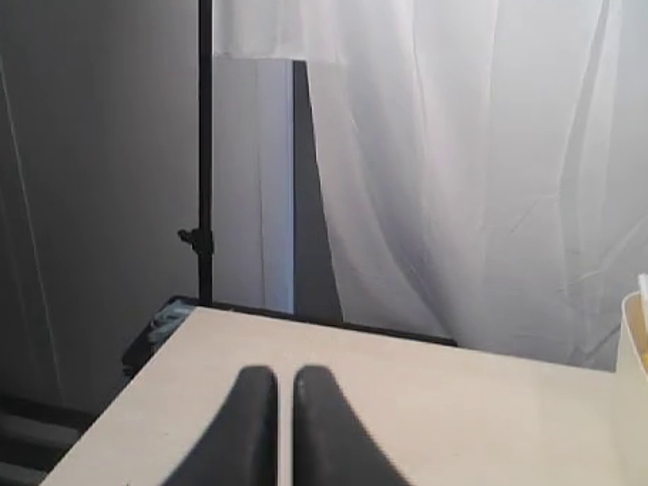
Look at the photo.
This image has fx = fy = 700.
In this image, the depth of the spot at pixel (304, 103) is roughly 44.8 in.
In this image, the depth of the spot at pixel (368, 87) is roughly 39.7 in.
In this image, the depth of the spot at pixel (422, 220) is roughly 42.0 in.
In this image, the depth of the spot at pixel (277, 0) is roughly 39.9 in.
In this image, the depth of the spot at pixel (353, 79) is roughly 40.2 in.
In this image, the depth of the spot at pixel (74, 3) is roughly 51.0 in.
